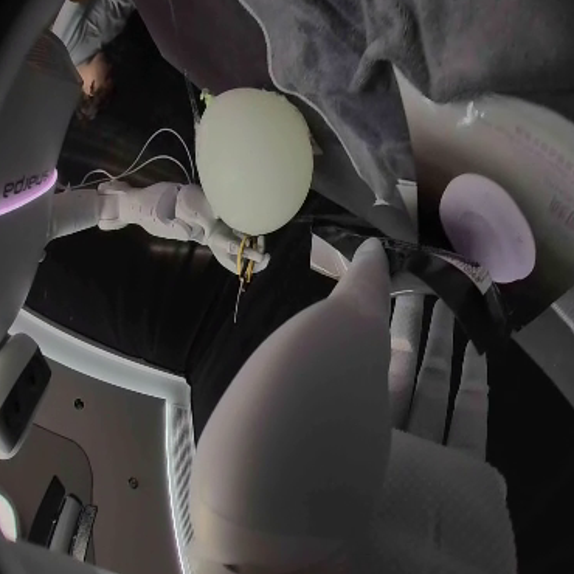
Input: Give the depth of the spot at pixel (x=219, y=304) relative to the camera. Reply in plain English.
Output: The depth at the spot at pixel (x=219, y=304) is 1334 mm.
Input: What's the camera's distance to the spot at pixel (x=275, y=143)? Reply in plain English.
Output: The depth of the spot at pixel (x=275, y=143) is 239 mm.
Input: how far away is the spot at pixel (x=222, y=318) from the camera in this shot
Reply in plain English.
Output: The camera's distance to the spot at pixel (x=222, y=318) comes out to 1360 mm.
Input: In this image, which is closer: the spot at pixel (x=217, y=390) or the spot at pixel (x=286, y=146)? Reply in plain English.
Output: Of the spot at pixel (x=286, y=146) and the spot at pixel (x=217, y=390), the one nearer the lens is the spot at pixel (x=286, y=146).
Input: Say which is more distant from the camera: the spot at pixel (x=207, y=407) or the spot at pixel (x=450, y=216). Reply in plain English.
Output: Depth comparison of the spot at pixel (x=207, y=407) and the spot at pixel (x=450, y=216): the farther is the spot at pixel (x=207, y=407).
